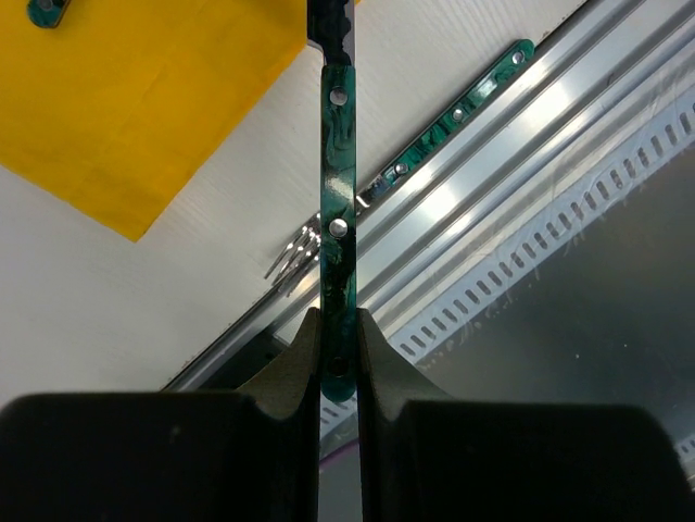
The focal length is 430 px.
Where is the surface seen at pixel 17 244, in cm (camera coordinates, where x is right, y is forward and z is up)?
(-20.0, 25.5, 1.1)

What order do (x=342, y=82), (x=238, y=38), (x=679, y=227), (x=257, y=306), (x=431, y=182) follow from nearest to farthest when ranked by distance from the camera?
(x=342, y=82), (x=238, y=38), (x=431, y=182), (x=257, y=306), (x=679, y=227)

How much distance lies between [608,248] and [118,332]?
1.217 feet

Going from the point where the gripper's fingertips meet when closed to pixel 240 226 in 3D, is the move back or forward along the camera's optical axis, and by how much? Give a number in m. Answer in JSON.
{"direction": "forward", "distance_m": 0.126}

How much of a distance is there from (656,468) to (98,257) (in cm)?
29.9

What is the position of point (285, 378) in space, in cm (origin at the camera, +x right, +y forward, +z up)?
(-1.3, 8.5, -2.3)

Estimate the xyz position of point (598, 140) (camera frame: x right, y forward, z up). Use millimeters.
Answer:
(170, 287, 83)

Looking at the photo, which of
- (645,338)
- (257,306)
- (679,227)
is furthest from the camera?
(645,338)

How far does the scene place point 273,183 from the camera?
265 mm

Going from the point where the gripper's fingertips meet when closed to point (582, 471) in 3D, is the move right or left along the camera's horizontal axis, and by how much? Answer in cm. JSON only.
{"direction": "right", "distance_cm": 2.0}

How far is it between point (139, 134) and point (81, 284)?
11.2cm

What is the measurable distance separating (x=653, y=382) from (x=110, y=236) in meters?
0.489

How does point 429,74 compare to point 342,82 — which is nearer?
point 342,82

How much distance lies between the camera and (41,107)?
0.715ft

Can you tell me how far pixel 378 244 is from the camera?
0.298m

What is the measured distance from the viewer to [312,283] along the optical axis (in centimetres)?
30.3

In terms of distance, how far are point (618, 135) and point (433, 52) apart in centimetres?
14.5

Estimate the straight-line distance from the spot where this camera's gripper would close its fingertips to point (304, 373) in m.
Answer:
0.062

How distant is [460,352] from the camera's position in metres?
0.357

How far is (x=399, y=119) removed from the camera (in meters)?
0.259

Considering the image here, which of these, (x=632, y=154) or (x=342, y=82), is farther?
(x=632, y=154)

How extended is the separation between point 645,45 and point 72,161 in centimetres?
34.6

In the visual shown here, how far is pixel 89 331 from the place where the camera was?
29.3 centimetres

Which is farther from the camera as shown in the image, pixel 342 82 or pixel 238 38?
pixel 238 38

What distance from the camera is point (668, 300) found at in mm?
366

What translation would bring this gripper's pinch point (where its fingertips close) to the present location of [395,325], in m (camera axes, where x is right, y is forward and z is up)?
(0.040, 0.183, -0.030)

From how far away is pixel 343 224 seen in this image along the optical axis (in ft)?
0.452
